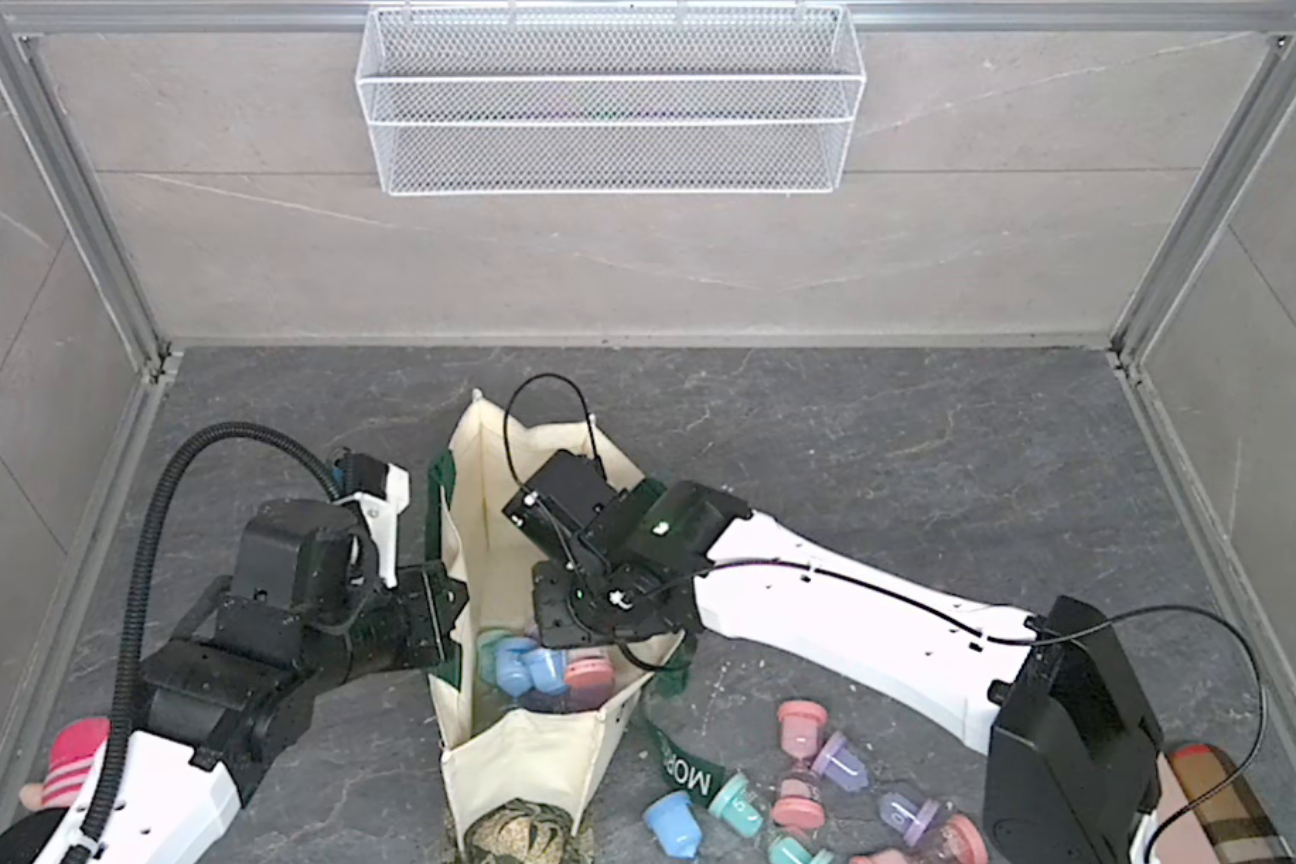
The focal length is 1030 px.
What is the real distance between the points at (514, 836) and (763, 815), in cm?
21.0
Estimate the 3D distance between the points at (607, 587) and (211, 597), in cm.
23.4
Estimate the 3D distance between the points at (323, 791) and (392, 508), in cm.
33.6
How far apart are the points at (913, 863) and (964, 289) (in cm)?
66.6
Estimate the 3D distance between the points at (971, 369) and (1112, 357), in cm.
19.3
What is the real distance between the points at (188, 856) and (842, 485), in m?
0.776
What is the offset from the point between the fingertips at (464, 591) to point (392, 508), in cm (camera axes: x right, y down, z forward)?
-4.0, -6.9, -7.7
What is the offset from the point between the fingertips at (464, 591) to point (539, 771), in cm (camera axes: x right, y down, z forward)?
5.8, 13.0, -1.9
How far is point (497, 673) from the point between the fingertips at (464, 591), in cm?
15.0
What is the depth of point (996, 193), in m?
1.111
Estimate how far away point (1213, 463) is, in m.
1.146
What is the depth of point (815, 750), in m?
0.888
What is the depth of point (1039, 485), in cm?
110.7
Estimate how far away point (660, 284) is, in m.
1.210
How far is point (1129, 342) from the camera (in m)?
1.253
